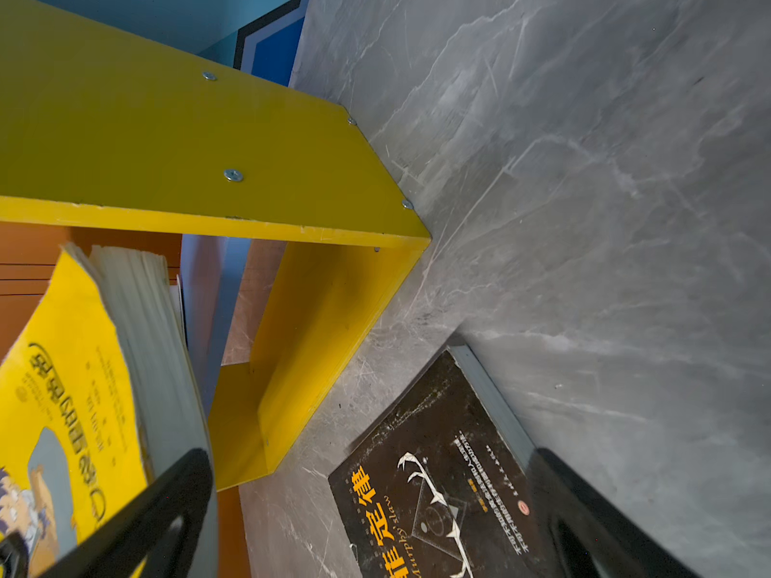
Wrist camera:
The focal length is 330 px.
<question>How far does the hand have to reach forward to get level with the yellow cartoon book seen at <90, 414> in centimeters? Round it. Write numbers in words.</question>
<answer>six centimetres</answer>
<question>Q: in the end effector's frame, how should the end effector translate to align with the cover seen at <45, 472> in centimeters? Round it. Write numbers in words.</question>
<answer>left: nineteen centimetres and down: ten centimetres</answer>
<question>Quick one: is the yellow cartoon book seen at <90, 414> leftward of the tool tip?</question>
<answer>yes</answer>
<question>tcp to the cover seen at <45, 472> along the approach axis, how far
(Unit: centimeters) Round it. Write numbers in words.</question>
<answer>six centimetres</answer>
